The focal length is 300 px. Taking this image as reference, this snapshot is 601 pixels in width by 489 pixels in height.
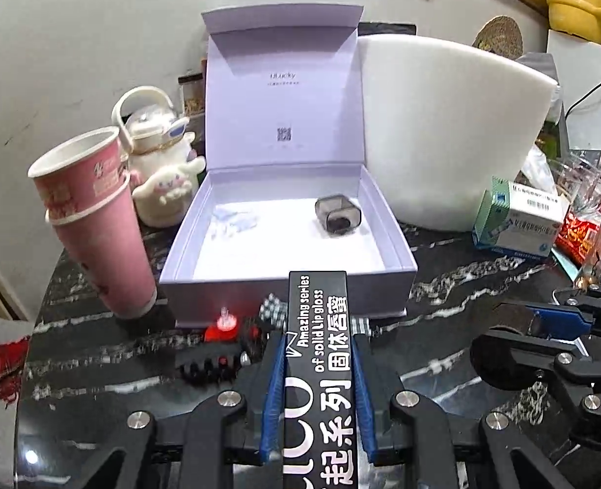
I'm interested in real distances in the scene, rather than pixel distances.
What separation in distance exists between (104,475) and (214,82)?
1.480 ft

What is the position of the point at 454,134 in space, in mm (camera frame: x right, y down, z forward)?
(181, -133, 309)

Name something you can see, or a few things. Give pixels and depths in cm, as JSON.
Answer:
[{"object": "white foam block", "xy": [454, 137], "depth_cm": 31.1}, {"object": "long black lip gloss box", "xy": [319, 373], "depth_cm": 10.1}, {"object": "open lilac gift box", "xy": [287, 226], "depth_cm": 39.0}, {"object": "medicine box", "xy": [518, 221], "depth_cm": 30.8}, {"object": "small grey case", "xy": [339, 214], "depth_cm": 35.6}, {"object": "black marble table", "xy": [95, 373], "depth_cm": 21.9}]

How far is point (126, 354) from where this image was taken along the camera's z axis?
0.239 meters

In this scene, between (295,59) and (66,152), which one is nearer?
(66,152)

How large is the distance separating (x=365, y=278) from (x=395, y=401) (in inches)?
6.76

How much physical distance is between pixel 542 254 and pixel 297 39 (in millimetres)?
467

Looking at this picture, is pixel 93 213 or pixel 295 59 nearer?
pixel 93 213

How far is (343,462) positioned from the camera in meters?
0.078

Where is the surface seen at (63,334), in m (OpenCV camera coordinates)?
(-0.269, 0.095, 0.250)

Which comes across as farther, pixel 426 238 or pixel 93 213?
pixel 426 238

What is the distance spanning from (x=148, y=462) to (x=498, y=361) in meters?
0.148

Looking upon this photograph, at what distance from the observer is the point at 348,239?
36.7 cm

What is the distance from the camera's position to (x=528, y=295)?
0.282 m

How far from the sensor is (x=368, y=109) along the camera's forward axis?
38.7 cm

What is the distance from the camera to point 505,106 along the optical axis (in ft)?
0.854

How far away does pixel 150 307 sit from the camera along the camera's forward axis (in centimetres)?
28.3

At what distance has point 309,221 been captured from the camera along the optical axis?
0.396 meters
